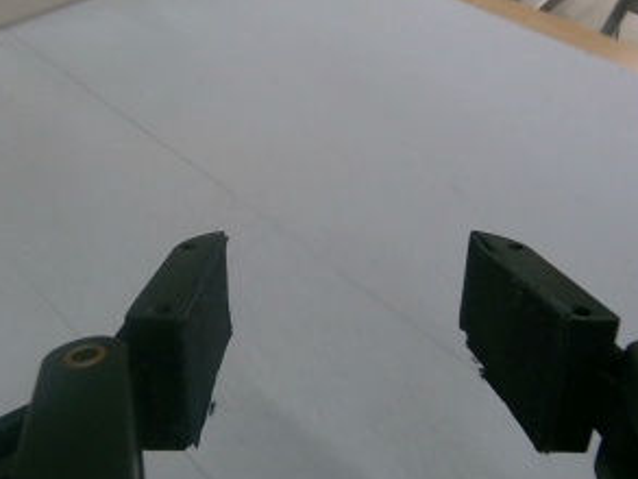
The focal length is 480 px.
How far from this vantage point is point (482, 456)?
168 mm

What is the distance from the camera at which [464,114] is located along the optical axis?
29.9 centimetres

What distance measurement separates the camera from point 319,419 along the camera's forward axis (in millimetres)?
169

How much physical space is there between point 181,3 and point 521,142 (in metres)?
0.262

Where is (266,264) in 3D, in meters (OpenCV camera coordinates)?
(-0.023, 0.011, 0.208)

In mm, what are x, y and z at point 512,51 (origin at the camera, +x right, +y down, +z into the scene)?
(146, -142, 360)

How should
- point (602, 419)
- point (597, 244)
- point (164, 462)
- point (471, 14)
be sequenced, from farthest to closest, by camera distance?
point (471, 14), point (597, 244), point (164, 462), point (602, 419)

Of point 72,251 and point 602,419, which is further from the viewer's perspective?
point 72,251

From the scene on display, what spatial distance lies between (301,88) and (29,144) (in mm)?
157

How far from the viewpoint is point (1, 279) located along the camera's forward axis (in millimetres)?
187

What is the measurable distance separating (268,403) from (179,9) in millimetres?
300

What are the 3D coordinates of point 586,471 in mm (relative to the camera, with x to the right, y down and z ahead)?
(95, 82, 170)

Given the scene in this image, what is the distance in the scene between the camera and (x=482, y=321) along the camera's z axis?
9.7 centimetres

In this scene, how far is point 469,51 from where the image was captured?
13.89 inches

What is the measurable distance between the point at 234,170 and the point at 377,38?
17.8 cm

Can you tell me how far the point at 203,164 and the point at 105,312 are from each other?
93 millimetres

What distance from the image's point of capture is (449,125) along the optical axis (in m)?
0.290

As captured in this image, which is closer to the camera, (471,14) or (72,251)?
(72,251)

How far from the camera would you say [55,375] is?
2.51 inches

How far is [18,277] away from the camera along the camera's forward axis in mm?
188

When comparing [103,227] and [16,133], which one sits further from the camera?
[16,133]

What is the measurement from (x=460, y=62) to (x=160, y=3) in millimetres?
225

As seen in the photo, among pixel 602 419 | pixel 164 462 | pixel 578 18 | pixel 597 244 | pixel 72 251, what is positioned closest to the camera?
pixel 602 419
